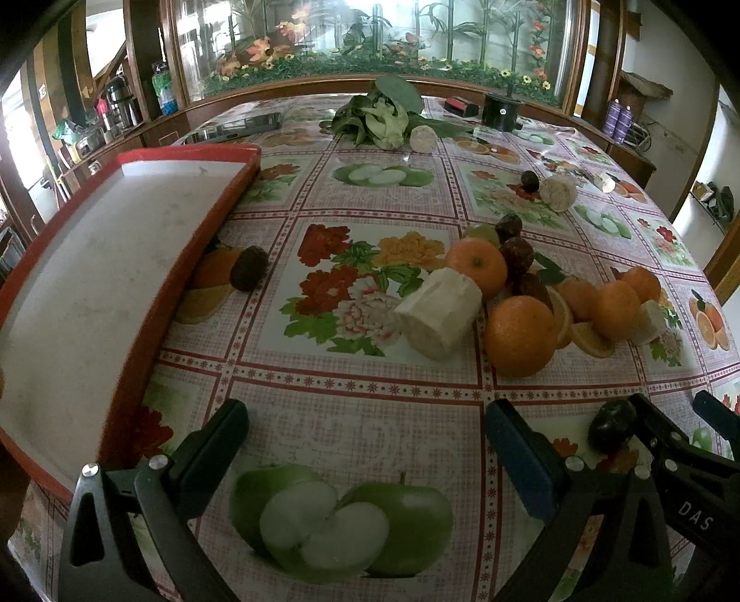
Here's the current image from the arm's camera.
Operator: If the white chunk at (435, 316) stays put and the green fruit at (255, 487) is nudged sideways toward it, is the green fruit at (255, 487) nudged right or left?
Robot: Right
Operator: To push the dark fruit at (250, 266) toward the white chunk at (435, 316), which side of the dark fruit at (250, 266) does my hand go on, left or right, from the camera's view?
Robot: Left
Operator: If the photo is rotated 90 degrees clockwise, which ends up farther left: the green fruit at (255, 487) or the white chunk at (435, 316)?
Robot: The green fruit
